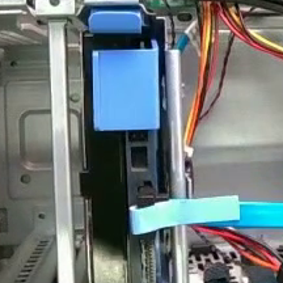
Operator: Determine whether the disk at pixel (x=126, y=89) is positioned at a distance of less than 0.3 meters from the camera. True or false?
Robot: True
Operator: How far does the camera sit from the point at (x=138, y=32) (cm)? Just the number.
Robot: 16.5
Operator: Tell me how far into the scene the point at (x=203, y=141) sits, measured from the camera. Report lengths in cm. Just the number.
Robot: 33.0
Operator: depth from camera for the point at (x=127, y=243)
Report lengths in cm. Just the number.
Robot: 18.0
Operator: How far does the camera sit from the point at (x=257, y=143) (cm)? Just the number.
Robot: 33.1
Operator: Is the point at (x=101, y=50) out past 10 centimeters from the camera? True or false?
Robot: True
